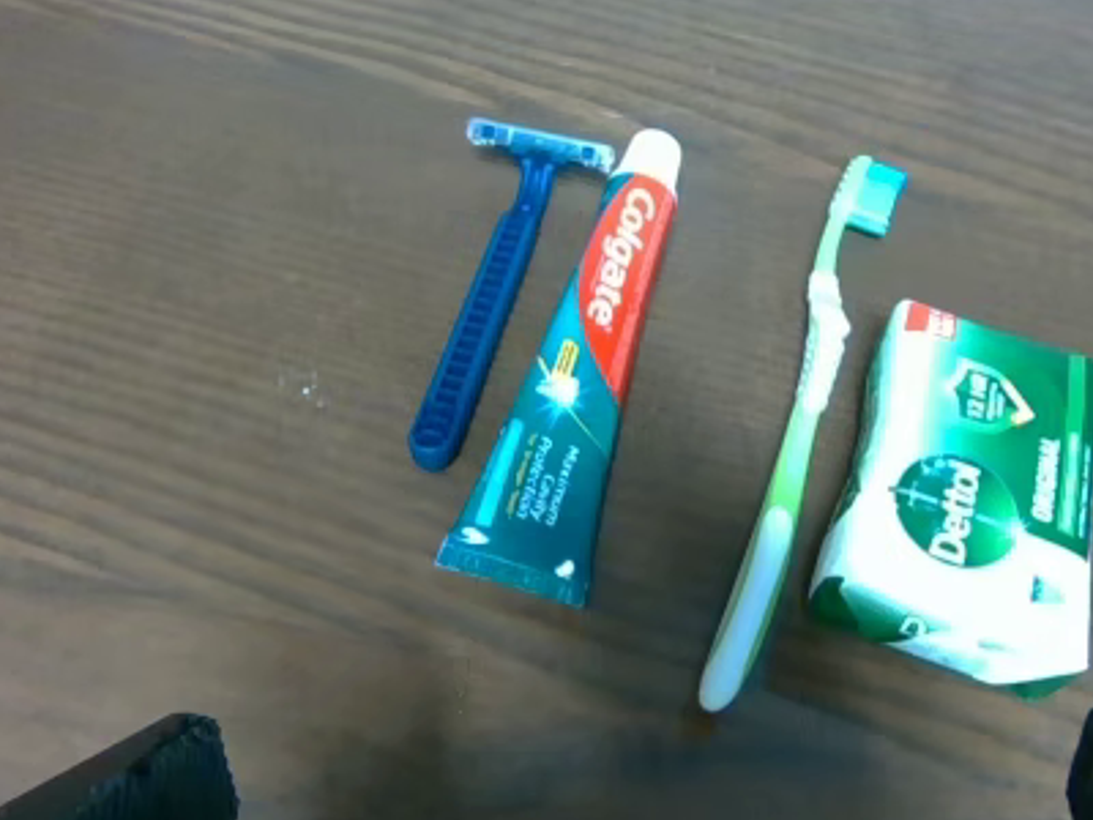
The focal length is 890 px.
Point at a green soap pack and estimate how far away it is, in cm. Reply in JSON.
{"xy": [955, 561], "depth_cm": 18.7}
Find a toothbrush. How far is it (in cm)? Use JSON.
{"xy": [870, 189], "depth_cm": 27.7}
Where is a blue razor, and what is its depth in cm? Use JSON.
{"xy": [547, 151], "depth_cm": 27.1}
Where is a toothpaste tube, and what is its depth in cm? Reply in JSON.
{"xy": [523, 539], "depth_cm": 20.3}
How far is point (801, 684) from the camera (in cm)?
19.9
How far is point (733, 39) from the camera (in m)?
0.322
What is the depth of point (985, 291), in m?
0.269
